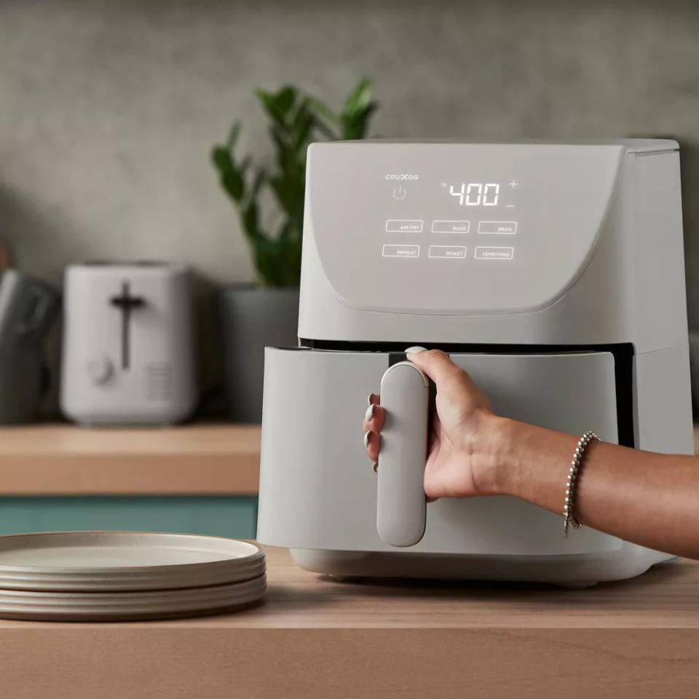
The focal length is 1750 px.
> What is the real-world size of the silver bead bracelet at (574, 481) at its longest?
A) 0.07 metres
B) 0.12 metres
A
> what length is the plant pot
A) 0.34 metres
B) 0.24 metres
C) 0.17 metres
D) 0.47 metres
C
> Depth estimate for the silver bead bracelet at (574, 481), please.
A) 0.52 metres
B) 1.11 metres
B
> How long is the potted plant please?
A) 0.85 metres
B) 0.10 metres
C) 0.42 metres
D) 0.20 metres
C
